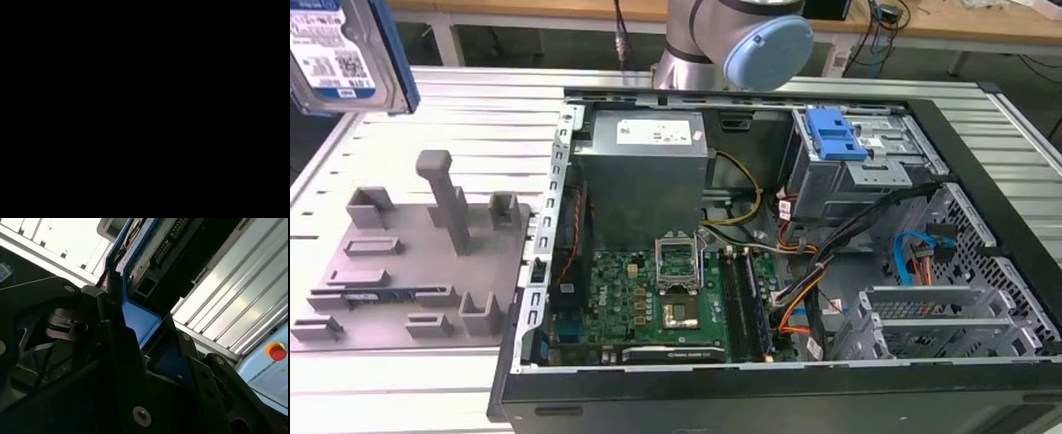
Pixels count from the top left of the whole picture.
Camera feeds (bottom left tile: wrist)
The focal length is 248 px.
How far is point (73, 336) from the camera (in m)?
0.108
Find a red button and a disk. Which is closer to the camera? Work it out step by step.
Red button: at (277, 351), depth ≈ 47.9 cm
Disk: at (188, 220), depth ≈ 10.3 cm
Comparison: 10.3 < 47.9
Closer to the camera: disk
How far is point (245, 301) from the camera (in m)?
0.480
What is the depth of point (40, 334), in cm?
10.3
